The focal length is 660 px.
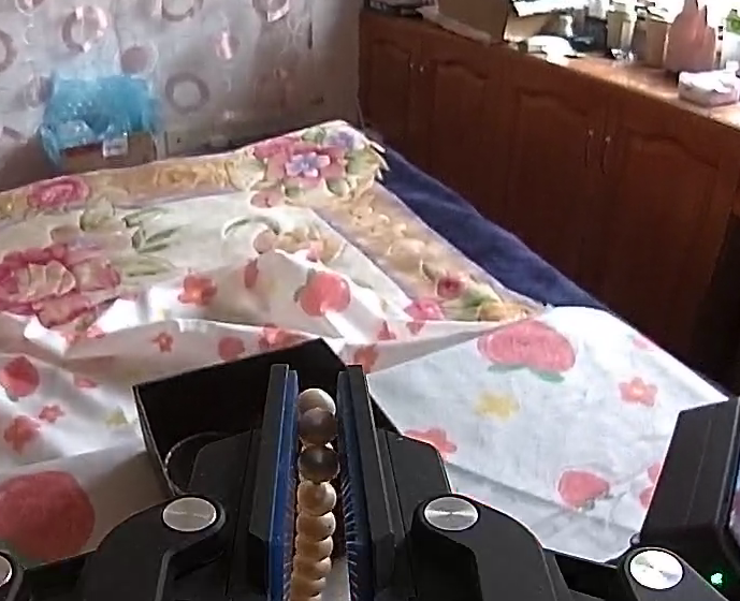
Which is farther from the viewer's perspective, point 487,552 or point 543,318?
point 543,318

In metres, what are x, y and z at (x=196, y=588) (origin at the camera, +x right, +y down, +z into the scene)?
(-0.020, 0.035, 0.072)

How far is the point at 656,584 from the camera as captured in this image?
0.225 feet

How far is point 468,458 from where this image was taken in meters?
0.420

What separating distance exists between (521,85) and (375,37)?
72.2 centimetres

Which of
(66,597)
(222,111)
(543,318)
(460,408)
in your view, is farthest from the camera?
(222,111)

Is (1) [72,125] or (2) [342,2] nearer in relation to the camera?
(1) [72,125]

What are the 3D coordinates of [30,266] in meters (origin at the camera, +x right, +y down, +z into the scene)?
(-0.615, -0.050, 1.090)

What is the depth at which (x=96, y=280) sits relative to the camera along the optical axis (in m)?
1.073

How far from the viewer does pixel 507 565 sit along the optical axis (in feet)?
0.242

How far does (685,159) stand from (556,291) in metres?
0.541

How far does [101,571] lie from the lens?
0.067 metres

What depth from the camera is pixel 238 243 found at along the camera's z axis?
1202 mm

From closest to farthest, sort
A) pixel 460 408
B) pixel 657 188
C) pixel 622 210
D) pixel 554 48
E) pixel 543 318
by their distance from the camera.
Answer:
1. pixel 460 408
2. pixel 543 318
3. pixel 657 188
4. pixel 622 210
5. pixel 554 48

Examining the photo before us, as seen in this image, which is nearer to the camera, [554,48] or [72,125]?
[554,48]

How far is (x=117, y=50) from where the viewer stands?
6.188 ft

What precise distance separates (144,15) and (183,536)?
2.135 m

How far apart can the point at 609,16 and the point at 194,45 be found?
1.318 m

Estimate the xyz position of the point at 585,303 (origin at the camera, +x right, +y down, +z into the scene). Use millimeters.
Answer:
(365, 10, 1079)

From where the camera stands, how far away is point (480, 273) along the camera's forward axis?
3.767 ft

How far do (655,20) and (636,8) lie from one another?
165 mm

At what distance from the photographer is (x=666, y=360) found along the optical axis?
512 mm

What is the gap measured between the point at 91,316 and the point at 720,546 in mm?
963
